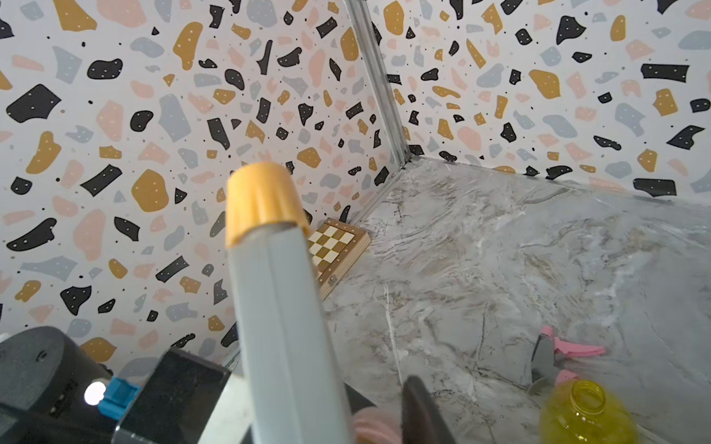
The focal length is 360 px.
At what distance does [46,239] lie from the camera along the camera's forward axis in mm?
515

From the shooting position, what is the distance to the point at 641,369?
0.46 meters

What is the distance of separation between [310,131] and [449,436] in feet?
2.45

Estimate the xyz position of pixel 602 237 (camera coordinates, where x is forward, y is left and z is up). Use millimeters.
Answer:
(593, -393, -21)

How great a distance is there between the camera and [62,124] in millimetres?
496

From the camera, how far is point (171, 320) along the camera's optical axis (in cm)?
67.0

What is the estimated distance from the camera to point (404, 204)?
32.33 inches

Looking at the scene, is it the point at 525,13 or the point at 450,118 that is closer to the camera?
the point at 525,13

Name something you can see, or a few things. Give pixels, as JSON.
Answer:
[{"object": "grey nozzle", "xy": [284, 318]}]

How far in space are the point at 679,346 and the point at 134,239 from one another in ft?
2.54

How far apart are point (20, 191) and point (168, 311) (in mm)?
287

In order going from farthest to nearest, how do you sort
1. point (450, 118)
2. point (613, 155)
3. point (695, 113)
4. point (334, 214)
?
point (334, 214) > point (450, 118) > point (613, 155) > point (695, 113)

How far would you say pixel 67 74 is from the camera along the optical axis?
0.48m

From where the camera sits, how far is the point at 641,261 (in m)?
0.54

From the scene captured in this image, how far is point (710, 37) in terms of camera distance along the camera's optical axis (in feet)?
1.50

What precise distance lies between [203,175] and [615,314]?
2.193 ft

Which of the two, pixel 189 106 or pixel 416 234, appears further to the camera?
pixel 416 234

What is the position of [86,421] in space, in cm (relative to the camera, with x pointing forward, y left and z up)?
(17.2, 12.4, -8.5)
